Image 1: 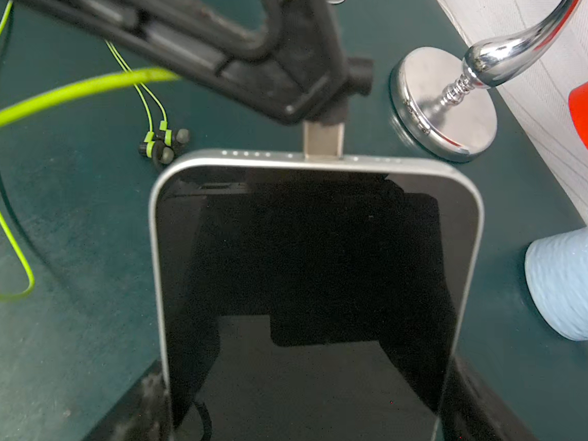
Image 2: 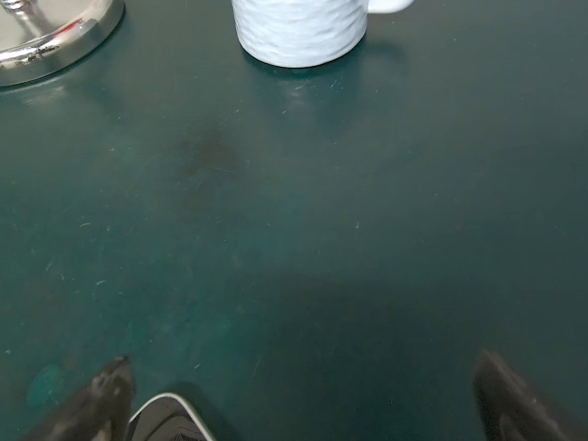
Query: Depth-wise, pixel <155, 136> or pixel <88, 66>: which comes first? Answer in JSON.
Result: {"result": "pixel <155, 136>"}
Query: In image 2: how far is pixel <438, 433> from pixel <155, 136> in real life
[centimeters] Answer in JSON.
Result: {"result_cm": 21.4}
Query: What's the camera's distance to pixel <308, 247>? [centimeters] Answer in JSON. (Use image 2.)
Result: {"result_cm": 18.3}
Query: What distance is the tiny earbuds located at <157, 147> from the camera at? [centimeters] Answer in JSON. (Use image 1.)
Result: {"result_cm": 26.8}
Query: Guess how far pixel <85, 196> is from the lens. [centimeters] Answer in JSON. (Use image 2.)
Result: {"result_cm": 20.9}
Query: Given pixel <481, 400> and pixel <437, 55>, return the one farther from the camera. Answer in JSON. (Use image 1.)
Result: {"result": "pixel <437, 55>"}
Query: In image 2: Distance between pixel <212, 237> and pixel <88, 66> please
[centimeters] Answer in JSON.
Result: {"result_cm": 19.4}
